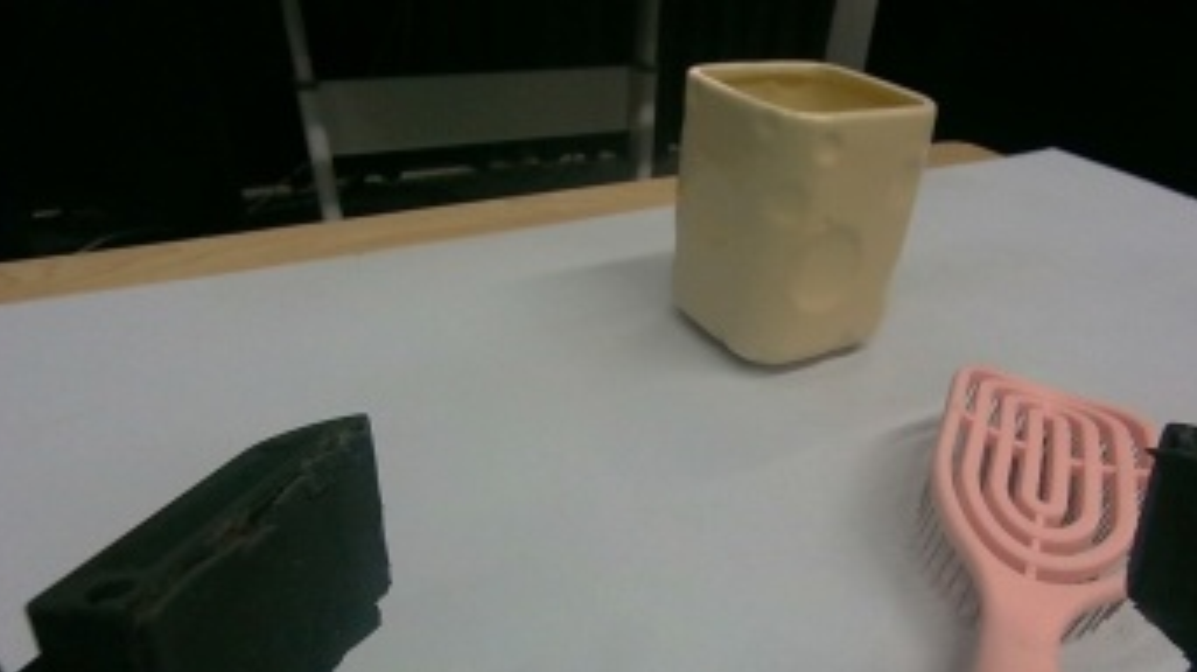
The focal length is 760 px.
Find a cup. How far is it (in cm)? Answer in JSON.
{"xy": [806, 134], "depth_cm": 27.3}
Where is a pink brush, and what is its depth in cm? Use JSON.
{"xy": [1044, 453], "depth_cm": 25.8}
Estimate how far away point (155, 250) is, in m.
0.417
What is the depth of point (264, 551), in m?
0.067
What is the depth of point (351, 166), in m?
1.633
